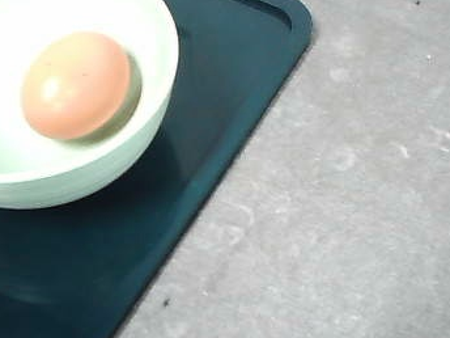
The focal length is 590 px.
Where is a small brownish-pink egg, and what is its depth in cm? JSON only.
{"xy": [76, 85], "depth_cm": 26.3}
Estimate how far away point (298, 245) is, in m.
0.274
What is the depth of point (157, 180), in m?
0.286
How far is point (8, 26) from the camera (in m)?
0.288
